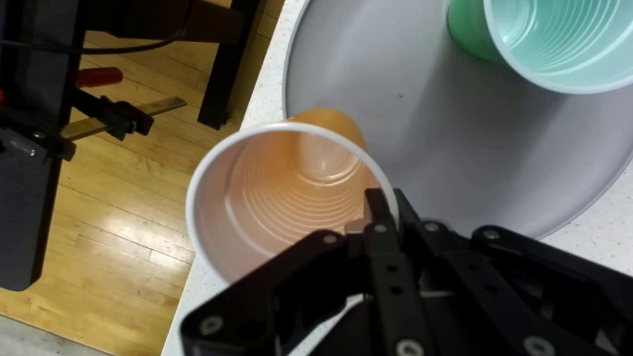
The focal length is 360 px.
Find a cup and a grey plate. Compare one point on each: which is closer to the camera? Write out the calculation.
Cup: at (282, 178), depth ~ 23.1 cm
Grey plate: at (502, 152), depth ~ 28.5 cm
Depths: 23.1 < 28.5
Closer to the camera: cup
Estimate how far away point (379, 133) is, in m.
0.29
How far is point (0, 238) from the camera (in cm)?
35.5
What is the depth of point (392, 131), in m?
0.29
